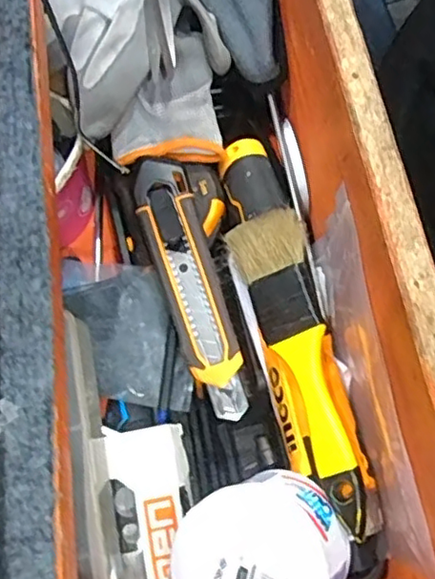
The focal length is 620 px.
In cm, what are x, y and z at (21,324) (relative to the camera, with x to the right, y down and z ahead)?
(-7.7, 1.3, 25.1)

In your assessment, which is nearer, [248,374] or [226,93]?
[248,374]

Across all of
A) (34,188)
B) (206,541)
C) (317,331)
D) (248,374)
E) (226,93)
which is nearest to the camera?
(34,188)

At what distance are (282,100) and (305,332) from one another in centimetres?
17.5

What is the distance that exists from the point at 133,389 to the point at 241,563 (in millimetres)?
133

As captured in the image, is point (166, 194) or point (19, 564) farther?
point (166, 194)

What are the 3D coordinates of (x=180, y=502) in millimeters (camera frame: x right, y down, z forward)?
(-19, 115, 346)

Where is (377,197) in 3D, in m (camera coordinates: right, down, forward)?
(0.071, -0.041, 0.269)

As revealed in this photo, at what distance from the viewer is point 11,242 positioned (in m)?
0.264

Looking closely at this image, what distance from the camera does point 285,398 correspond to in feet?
1.198

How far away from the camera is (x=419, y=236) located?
26.1 cm

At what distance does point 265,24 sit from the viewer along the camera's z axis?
0.390 meters

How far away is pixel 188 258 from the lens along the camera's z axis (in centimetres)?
38.9

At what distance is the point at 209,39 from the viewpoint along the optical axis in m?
0.395

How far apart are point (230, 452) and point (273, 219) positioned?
0.155 meters

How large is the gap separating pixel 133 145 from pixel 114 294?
0.099m

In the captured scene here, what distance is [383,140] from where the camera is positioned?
277 millimetres

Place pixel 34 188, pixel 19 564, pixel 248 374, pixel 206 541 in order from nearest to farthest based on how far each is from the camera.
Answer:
pixel 19 564 → pixel 34 188 → pixel 206 541 → pixel 248 374

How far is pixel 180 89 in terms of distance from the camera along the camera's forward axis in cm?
40.3

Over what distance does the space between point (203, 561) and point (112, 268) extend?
19.5cm

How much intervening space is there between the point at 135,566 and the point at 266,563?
10.4 centimetres

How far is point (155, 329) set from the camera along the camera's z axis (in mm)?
400

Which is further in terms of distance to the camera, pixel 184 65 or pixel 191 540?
pixel 184 65
